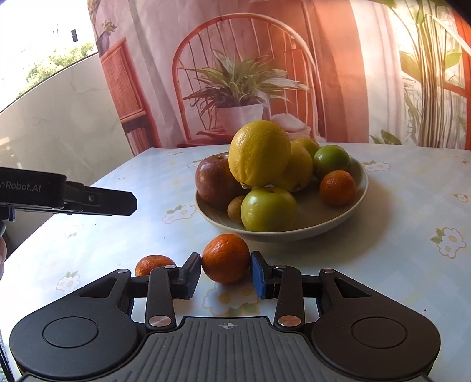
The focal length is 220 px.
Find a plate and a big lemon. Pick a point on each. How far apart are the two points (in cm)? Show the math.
Plate: at (316, 218), depth ≈ 20.2 cm
Big lemon: at (260, 147), depth ≈ 17.4 cm
Gap in the image plane ≈ 8.4 cm
Depth gap = 20.2 − 17.4 = 2.8 cm
Straight-line distance = √(gap in the image plane² + depth gap²) = √(8.4² + 2.8²) = 8.9 cm
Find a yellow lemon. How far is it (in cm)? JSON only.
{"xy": [296, 175], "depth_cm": 21.7}
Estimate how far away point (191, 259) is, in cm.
12.2
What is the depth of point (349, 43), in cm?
32.0
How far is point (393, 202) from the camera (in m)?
0.19
